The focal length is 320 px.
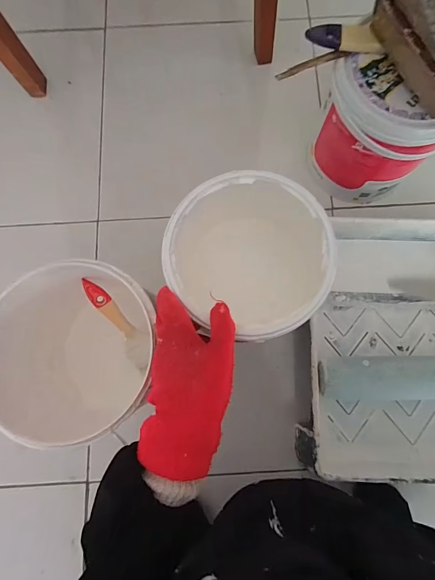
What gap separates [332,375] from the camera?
40.2cm

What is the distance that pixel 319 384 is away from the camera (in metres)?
0.430

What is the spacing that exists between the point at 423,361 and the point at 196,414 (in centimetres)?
31.3

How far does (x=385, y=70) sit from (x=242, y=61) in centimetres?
33.7

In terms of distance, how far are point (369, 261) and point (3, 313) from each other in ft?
1.723

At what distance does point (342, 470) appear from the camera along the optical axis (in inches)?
16.55

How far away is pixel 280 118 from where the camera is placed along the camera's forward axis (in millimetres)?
610

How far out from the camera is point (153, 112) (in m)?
0.611

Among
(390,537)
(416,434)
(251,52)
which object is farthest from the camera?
(251,52)

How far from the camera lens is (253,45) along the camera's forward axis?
22.53 inches

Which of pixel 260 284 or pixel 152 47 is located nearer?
pixel 260 284

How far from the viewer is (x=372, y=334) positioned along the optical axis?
0.464 metres

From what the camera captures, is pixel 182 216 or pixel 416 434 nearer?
pixel 182 216

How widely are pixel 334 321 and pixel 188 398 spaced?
28.9 centimetres

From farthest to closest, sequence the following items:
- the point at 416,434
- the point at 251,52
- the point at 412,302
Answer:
1. the point at 251,52
2. the point at 412,302
3. the point at 416,434

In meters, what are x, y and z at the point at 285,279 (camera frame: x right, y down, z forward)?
(0.103, -0.016, 0.463)

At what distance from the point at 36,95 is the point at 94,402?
1.817 ft

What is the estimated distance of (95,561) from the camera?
266 millimetres

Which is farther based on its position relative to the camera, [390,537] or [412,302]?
[412,302]

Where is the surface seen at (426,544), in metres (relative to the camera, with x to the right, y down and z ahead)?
(0.159, 0.191, 0.239)

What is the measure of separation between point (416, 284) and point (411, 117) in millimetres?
270

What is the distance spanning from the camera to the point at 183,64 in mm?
596

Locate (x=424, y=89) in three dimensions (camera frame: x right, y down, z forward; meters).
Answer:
(0.225, -0.217, 0.317)
